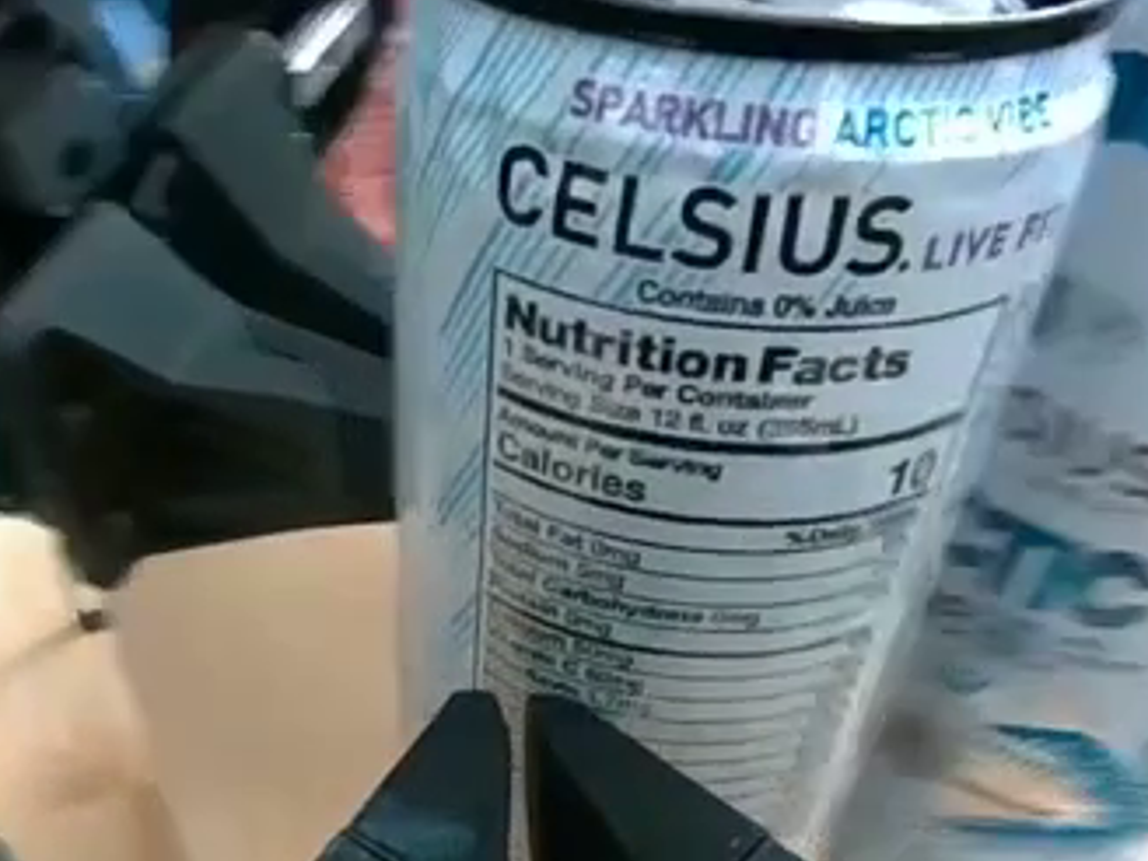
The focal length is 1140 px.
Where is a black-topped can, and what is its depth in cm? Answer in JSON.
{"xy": [754, 134], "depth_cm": 7.5}
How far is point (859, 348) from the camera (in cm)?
8.4
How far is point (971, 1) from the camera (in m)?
0.078
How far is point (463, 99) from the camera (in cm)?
8.4
